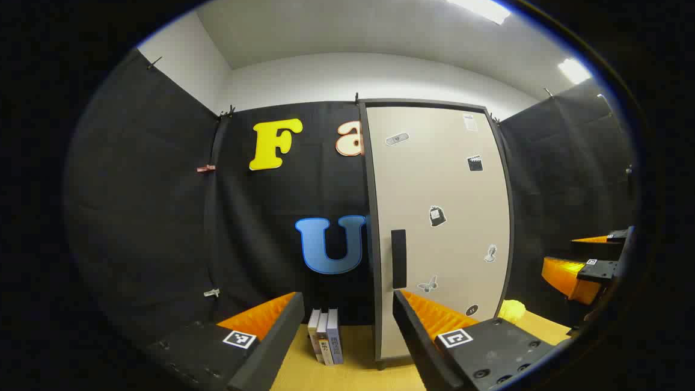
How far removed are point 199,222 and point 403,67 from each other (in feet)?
5.524

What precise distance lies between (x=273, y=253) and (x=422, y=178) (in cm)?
73.2

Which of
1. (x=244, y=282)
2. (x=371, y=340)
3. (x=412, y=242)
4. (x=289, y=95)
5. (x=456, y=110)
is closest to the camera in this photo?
(x=412, y=242)

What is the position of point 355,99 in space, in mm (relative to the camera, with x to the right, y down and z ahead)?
(46, -650, 1017)

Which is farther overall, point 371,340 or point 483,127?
point 371,340

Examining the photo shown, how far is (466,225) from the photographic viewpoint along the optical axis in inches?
14.98

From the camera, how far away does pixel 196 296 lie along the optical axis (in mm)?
546

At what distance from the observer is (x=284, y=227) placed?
83.2cm

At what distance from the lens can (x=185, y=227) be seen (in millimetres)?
615

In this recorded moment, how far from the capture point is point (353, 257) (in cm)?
81.9

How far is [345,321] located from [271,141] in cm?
110.8

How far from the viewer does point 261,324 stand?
85mm

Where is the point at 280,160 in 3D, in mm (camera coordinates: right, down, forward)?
(-331, -196, 899)

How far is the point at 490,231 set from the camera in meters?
0.377

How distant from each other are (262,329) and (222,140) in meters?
1.122

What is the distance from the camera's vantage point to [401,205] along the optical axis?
0.392 m

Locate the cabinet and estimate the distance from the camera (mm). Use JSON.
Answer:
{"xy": [438, 225], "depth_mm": 382}

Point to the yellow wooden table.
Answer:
[354, 384]

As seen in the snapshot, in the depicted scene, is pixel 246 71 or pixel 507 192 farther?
pixel 246 71
